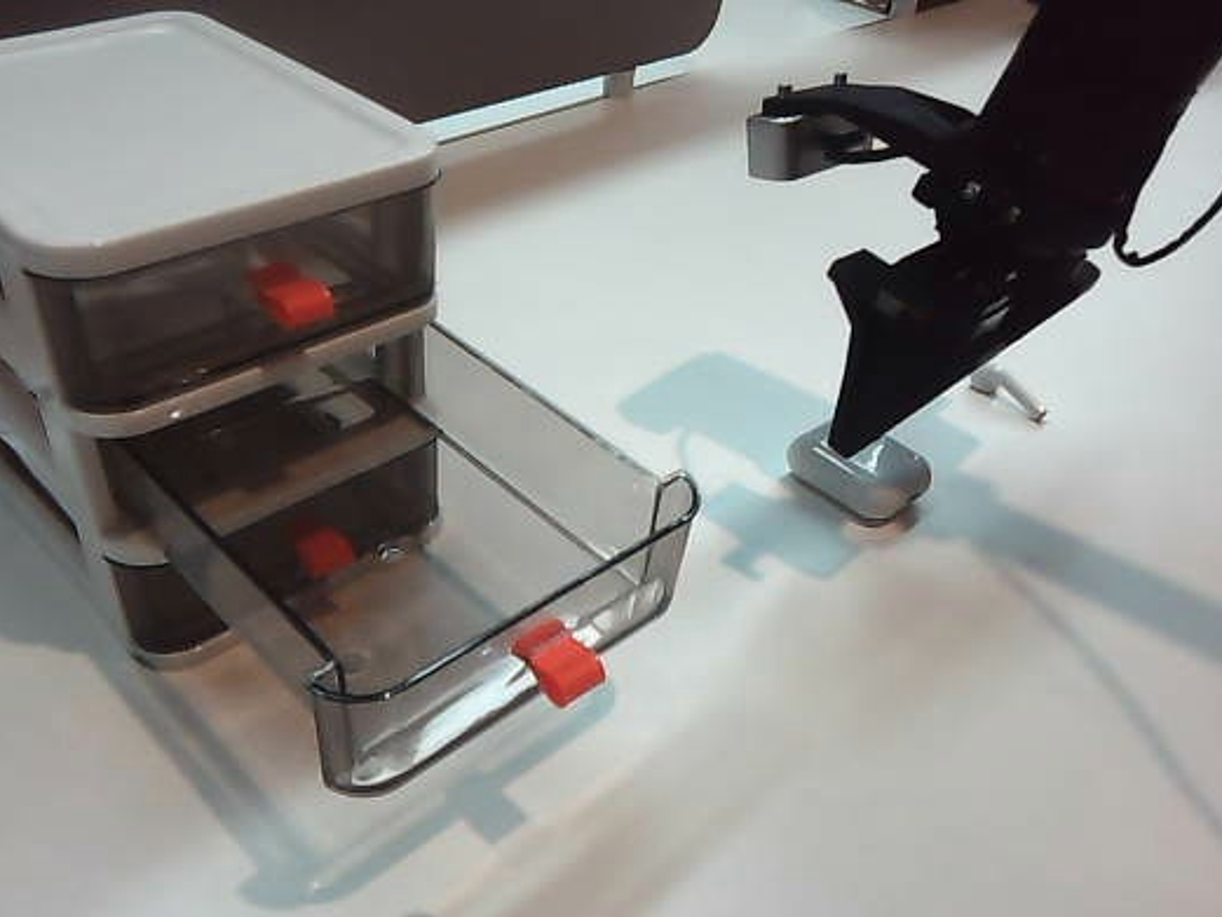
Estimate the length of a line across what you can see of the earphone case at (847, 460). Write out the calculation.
True size: about 5.5 cm
Edges: (806, 433), (914, 504)
Apparent size = sqrt((914 - 806)^2 + (504 - 433)^2) = 129 px
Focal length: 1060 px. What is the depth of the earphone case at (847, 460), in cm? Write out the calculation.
Depth = focal length * true size / apparent size = 1060 * 5.5 / 129 = 45.2 cm
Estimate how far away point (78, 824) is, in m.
0.33
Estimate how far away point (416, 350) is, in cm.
38.4
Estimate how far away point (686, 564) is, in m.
0.43
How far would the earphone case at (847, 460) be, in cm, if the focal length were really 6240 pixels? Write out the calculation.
Depth = focal length * true size / apparent size = 6240 * 5.5 / 129 = 266.0 cm
